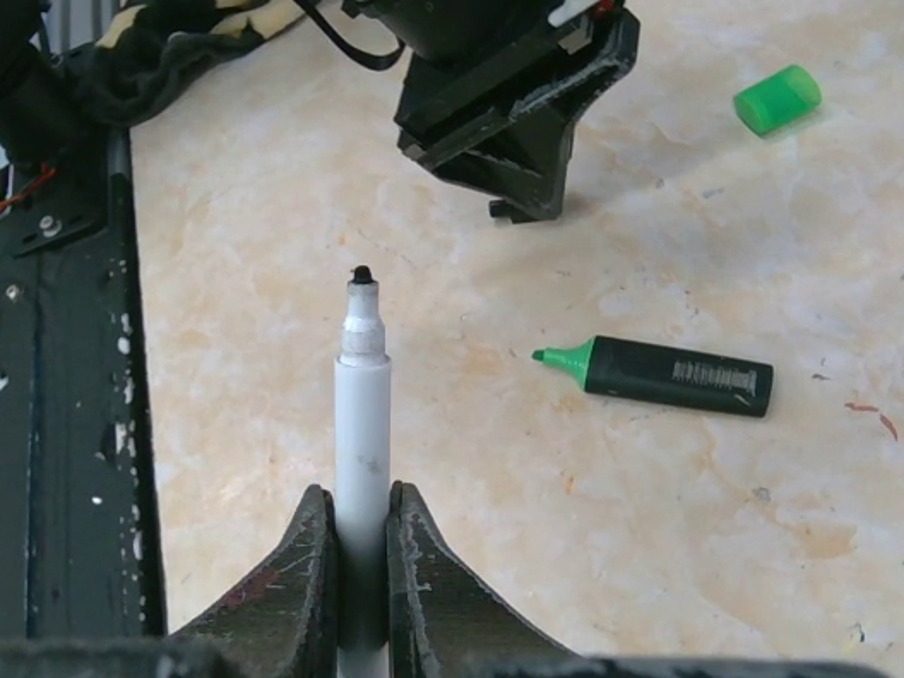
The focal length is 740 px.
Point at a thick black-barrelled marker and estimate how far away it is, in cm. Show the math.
Location: (618, 368)
Edge pixels: (533, 354), (769, 392)
Size in pixels = √((769 - 533)² + (392 - 354)²) = 239 px
True size ≈ 9.8 cm
Depth = focal length × true size / size in pixels = 740 × 9.8 / 239 = 30.3 cm
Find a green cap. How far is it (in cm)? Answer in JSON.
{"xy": [786, 95], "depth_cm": 35.7}
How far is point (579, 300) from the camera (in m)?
0.356
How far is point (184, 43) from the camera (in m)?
0.508
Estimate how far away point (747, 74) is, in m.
0.385
